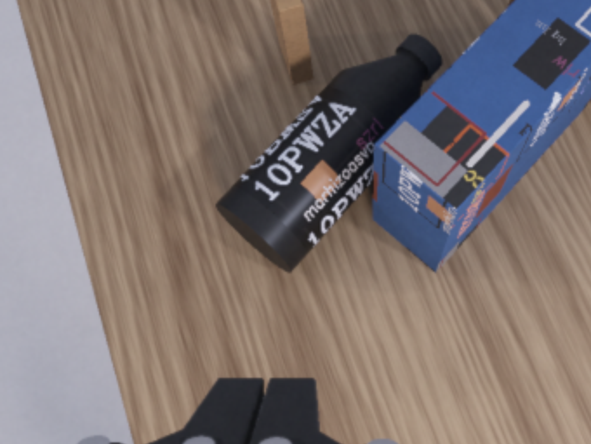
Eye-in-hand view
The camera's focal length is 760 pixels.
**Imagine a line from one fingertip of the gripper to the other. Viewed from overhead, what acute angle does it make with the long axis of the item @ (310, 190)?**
About 50°

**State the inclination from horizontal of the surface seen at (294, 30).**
About 90°

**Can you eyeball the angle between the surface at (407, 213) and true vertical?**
About 0°

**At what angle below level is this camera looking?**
About 71°

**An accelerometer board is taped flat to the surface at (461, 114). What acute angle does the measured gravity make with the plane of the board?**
About 90°

